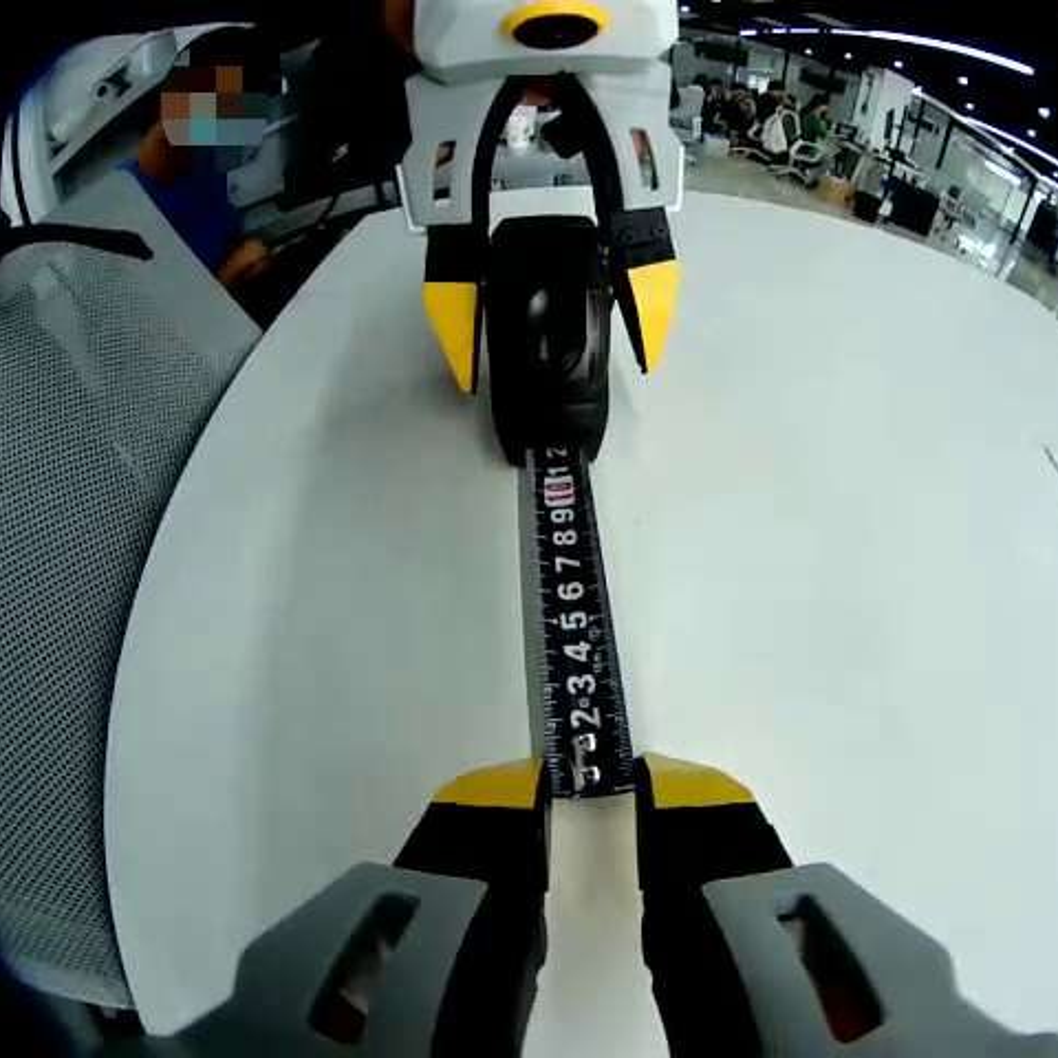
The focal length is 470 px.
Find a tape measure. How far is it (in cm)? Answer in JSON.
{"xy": [589, 754], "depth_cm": 11.8}
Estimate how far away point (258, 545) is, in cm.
16.7
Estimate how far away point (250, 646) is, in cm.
14.2
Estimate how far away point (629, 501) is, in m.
0.178
